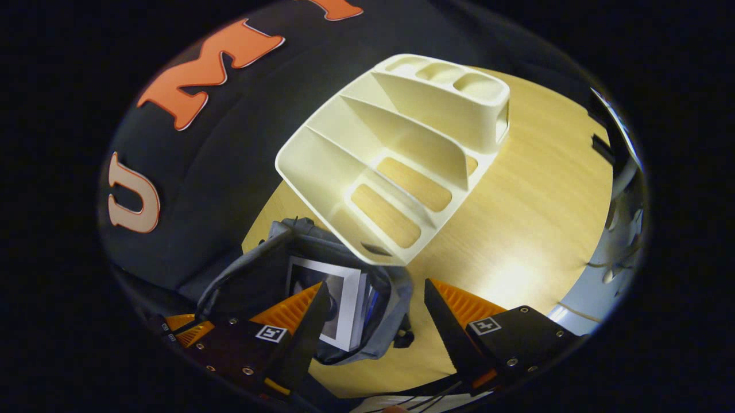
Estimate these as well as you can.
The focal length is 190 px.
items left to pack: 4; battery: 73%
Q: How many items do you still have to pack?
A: 4 items
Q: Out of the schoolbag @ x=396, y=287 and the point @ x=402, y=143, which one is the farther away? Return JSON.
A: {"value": "point @ x=402, y=143"}
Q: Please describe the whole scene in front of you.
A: A cream plastic organizer with several compartments sits on a light wooden table, next to an open grey fabric bag with flat, printed-looking items inside. Two black and orange gripper fingers reach in from the bottom, and large orange letters stand out on a black surface at the upper left.
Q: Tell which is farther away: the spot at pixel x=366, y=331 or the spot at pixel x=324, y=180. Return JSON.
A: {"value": "spot at pixel x=324, y=180"}
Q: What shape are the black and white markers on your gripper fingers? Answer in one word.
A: Square
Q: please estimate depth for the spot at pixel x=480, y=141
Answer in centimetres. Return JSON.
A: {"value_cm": 24.2}
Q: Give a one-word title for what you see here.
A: Tabletop
